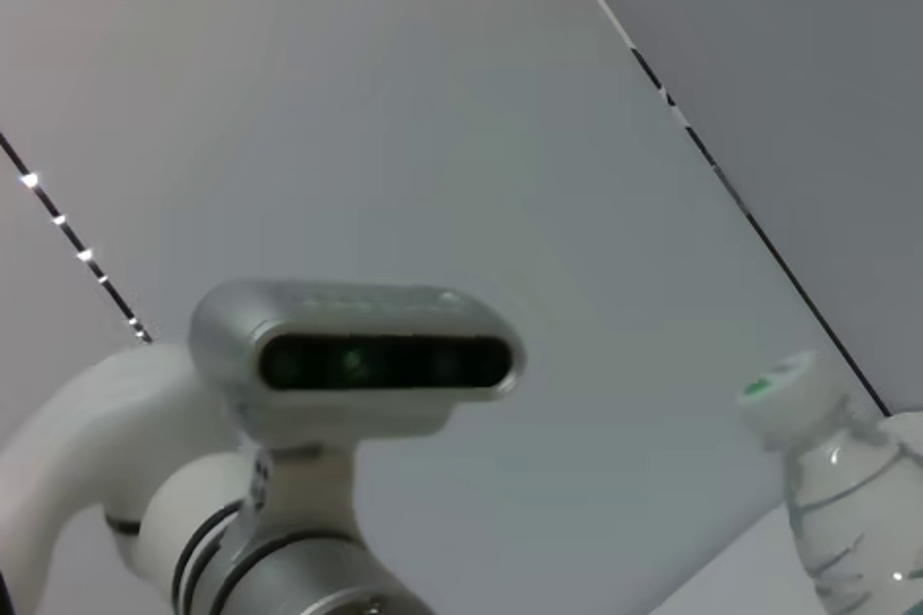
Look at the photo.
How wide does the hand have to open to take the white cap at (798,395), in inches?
0.9 inches
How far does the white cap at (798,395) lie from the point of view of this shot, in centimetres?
38.0 centimetres
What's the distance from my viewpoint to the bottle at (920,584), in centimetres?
37.5 centimetres
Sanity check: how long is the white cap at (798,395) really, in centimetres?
3.4 centimetres
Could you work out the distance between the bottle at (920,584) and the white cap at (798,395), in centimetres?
6.9 centimetres
